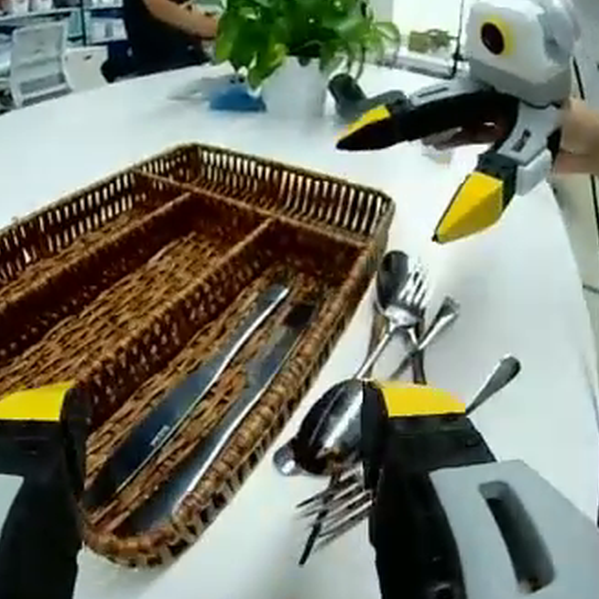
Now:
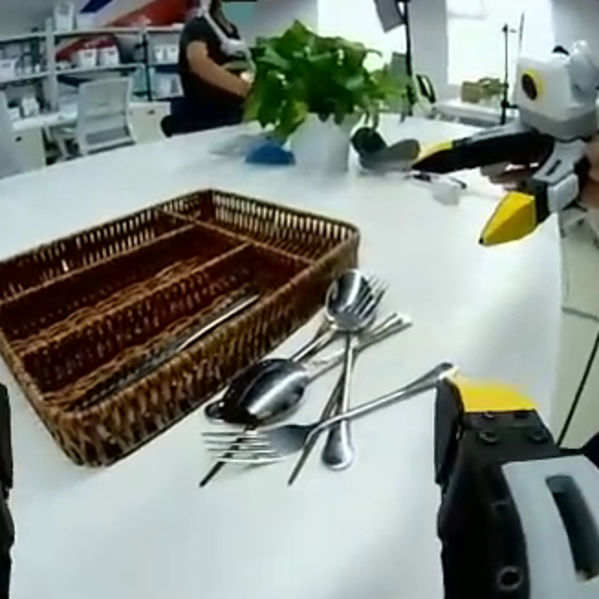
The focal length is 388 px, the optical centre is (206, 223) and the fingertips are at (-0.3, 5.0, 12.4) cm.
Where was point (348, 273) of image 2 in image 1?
[394, 254]
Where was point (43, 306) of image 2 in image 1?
[11, 328]
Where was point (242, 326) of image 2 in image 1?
[316, 349]
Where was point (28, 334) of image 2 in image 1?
out of view
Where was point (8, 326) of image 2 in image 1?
out of view
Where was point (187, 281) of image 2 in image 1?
[211, 279]
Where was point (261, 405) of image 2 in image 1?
[334, 438]
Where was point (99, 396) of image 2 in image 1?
[134, 472]
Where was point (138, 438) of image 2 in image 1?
[205, 521]
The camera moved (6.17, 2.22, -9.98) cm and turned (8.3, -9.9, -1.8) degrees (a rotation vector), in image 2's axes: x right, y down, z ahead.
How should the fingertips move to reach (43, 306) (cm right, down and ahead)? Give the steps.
Same point in image 1: (11, 328)
Lens distortion: significant, but it mostly cancels in the depth
Without the rotation = (11, 328) rotated by (-8.3, 9.9, 1.8) degrees = (78, 376)
Parallax in y = 376 - 306 = 70 px
Pixels from centre = 376 - 223 = 153 px
Depth = (focal length × move down - pixels from centre × move ahead) / parallax = (388 × 2.22 - 153 × (-9.98)) / 70 = (861.36 - (-1526.94)) / 70 = 2388.3 / 70 = 34.1 cm
Right of the camera ≈ -15.7 cm
Down from the camera ≈ 8.0 cm
From the fingertips = (right, down, depth) - fingertips = (-15.7, 8.0, 34.1) - (-0.3, 5.0, 12.4) = (-15.4, 3.0, 21.7) cm
Between the fingers? no
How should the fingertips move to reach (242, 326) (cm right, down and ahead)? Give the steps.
Same point in image 1: (316, 349)
Lens distortion: small
Without the rotation = (316, 349) rotated by (-8.3, 9.9, 1.8) degrees = (397, 432)
Parallax in x = 397 - 242 = 155 px
Pixels from centre = 397 - 206 = 191 px
Depth = (focal length × move right - pixels from centre × move ahead) / parallax = (388 × 6.17 - 191 × (-9.98)) / 155 = (2393.96 - (-1906.18)) / 155 = 4300.14 / 155 = 27.7 cm
Right of the camera ≈ 2.6 cm
Down from the camera ≈ 7.6 cm
From the fingertips = (right, down, depth) - fingertips = (2.6, 7.6, 27.7) - (-0.3, 5.0, 12.4) = (2.9, 2.6, 15.3) cm
Between the fingers? no
